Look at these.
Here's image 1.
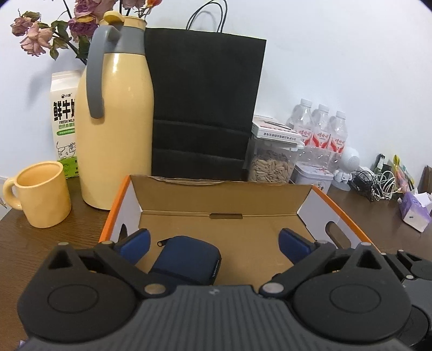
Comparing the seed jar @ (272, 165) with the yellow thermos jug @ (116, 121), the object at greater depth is the seed jar.
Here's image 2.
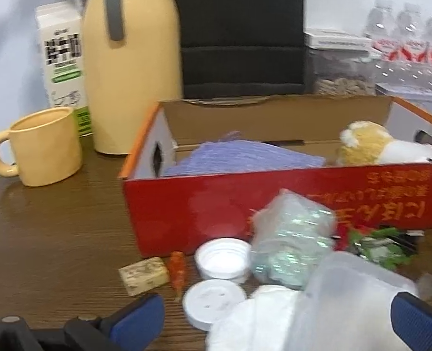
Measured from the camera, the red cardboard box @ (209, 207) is 25 centimetres away.
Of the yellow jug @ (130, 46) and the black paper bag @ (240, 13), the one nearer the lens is the yellow jug.
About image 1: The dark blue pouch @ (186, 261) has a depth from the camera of 21 centimetres.
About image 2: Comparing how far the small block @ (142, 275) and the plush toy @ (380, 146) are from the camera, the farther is the plush toy.
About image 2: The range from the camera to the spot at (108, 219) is 34 centimetres.
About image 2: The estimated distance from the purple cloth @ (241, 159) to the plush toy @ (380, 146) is 14 centimetres.
